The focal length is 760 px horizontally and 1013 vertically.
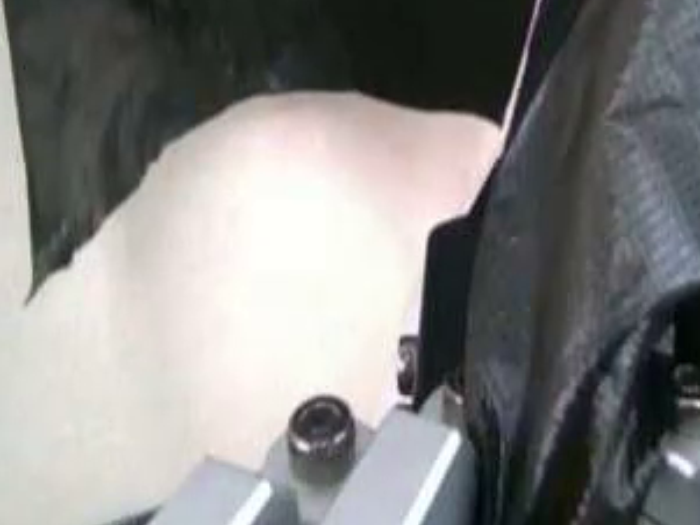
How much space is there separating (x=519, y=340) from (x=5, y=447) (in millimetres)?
486

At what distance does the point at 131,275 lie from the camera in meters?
0.483

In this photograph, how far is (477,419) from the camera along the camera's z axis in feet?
0.316

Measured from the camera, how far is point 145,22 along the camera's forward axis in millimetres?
337

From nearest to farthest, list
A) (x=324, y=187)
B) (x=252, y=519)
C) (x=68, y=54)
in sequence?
(x=252, y=519), (x=68, y=54), (x=324, y=187)

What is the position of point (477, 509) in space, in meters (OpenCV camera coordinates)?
(0.016, 0.023, 0.094)

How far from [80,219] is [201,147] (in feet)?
0.449

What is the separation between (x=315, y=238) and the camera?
1.681 ft

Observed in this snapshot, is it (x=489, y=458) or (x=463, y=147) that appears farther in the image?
(x=463, y=147)

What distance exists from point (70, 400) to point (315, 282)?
0.162 m

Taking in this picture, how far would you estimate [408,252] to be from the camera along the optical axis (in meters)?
0.543

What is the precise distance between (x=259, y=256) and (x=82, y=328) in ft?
0.358

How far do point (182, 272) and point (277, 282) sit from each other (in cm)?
6.3

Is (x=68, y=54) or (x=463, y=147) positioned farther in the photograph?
(x=463, y=147)

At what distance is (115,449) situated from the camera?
0.544 metres

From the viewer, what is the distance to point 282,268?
20.33 inches

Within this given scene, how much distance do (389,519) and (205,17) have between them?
339 millimetres

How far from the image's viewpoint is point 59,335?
1.599 ft

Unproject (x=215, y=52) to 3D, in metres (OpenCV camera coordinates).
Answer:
(-0.068, -0.082, 0.401)

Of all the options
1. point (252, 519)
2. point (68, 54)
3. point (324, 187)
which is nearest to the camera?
point (252, 519)

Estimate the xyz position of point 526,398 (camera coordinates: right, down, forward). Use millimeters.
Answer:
(22, 12, 90)

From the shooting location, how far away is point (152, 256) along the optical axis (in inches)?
18.92

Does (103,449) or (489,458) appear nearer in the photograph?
(489,458)
